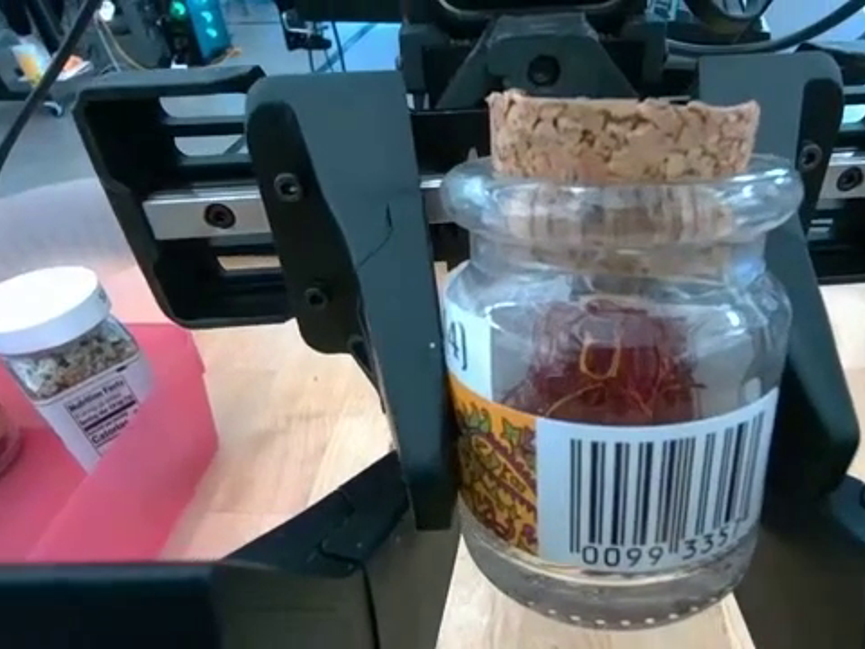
In this wrist-cam shot, is the white-lidded spice jar at <40, 318> right of the fingers? -> no
how far do the fingers have to go forward to get to the white-lidded spice jar at <40, 318>
(Unit: cm) -> 11.1
